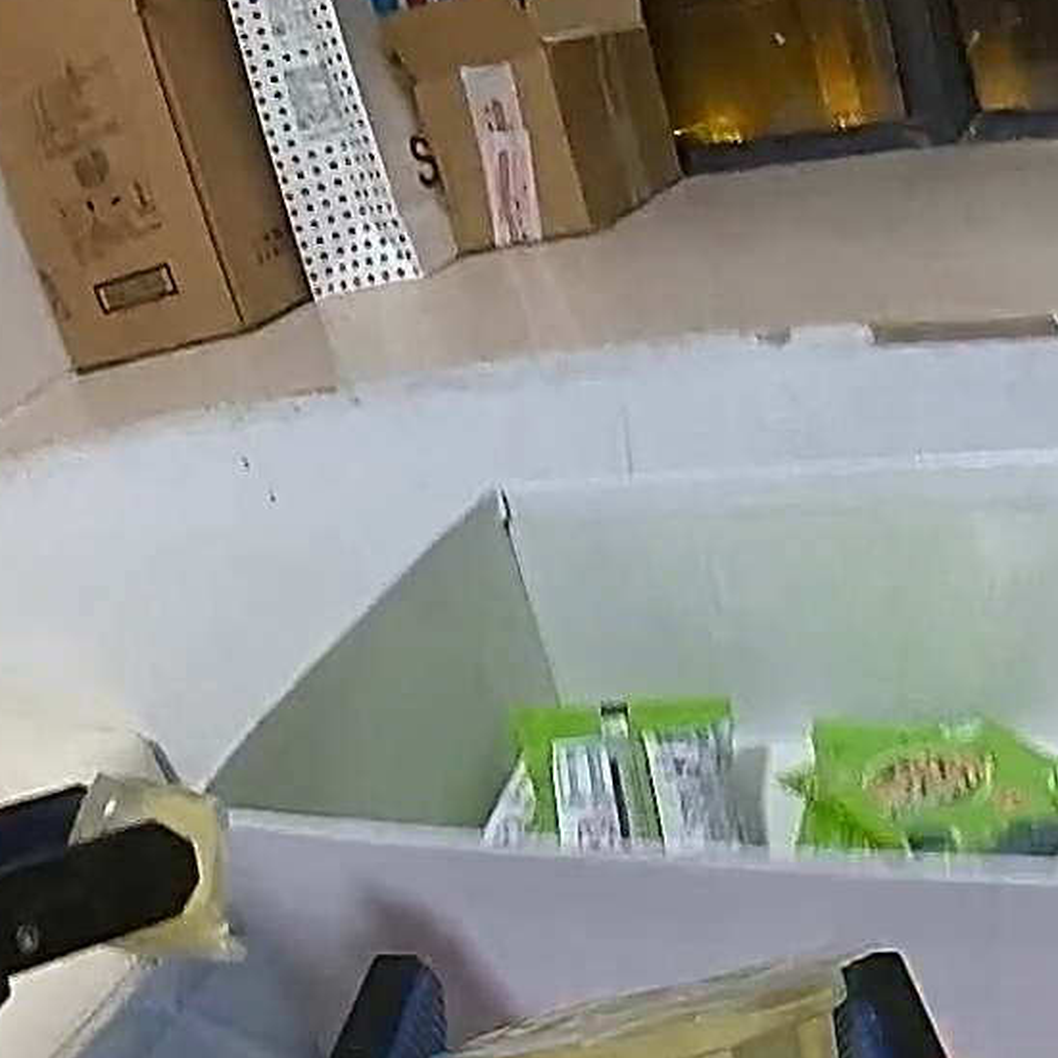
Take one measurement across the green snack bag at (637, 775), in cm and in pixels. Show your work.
Real span ~ 7.4 cm
Endpoints: (531, 783), (732, 769)
Span in the image = sqrt((732 - 531)**2 + (783 - 769)**2) = 201 px
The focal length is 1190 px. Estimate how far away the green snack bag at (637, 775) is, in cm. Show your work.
Distance from the camera = focal length * real span / span in the image = 1190 * 7.4 / 201 = 43.8 cm
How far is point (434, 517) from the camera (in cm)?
66.9
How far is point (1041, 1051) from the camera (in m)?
0.242
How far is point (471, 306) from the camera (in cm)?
74.3
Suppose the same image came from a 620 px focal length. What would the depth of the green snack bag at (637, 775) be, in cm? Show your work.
Distance from the camera = focal length * real span / span in the image = 620 * 7.4 / 201 = 22.8 cm
